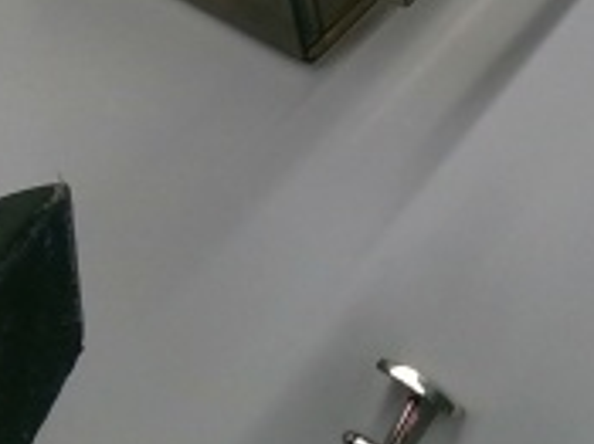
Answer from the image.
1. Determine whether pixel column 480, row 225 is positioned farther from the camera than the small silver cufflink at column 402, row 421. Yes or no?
yes
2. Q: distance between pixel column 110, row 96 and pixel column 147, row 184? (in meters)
I'd say 0.034 m.
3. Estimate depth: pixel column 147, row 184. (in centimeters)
It's 18.7 cm away.
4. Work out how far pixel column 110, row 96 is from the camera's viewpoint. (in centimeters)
I'd estimate 20.4 cm.
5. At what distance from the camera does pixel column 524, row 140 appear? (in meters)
I'd estimate 0.176 m.
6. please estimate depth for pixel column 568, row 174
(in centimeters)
Its depth is about 17.0 cm.
